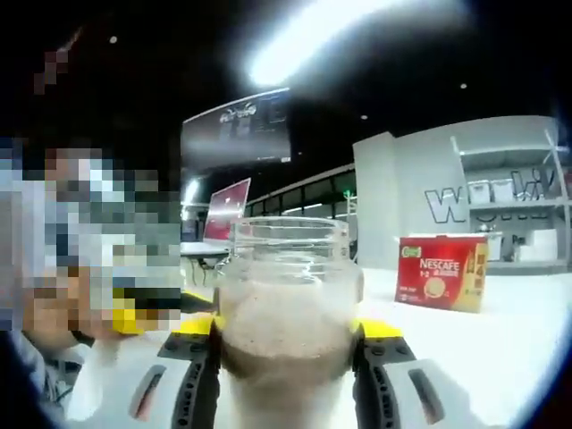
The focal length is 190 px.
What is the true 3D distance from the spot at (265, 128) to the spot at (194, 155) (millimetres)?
359 millimetres.

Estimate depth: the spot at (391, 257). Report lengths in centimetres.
231.3 centimetres.

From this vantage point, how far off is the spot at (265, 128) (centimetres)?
62.7 centimetres.

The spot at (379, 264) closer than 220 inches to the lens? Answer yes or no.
Yes.

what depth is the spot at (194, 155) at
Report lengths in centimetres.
73.6 centimetres.

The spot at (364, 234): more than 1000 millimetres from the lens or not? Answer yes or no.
Yes.

